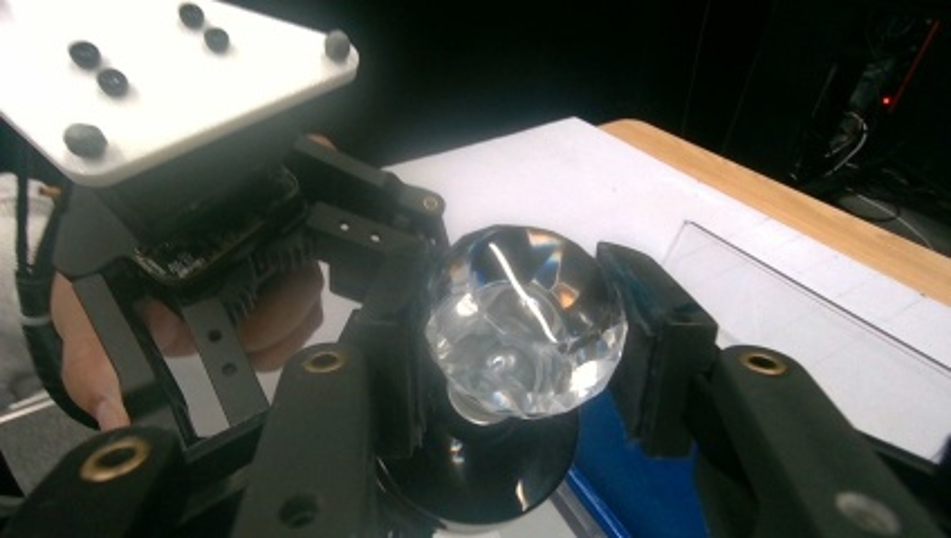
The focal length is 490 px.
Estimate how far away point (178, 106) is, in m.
0.093
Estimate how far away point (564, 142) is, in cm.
56.0
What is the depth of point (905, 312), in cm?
33.0
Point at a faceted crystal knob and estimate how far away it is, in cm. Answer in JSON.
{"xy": [525, 323], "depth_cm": 8.5}
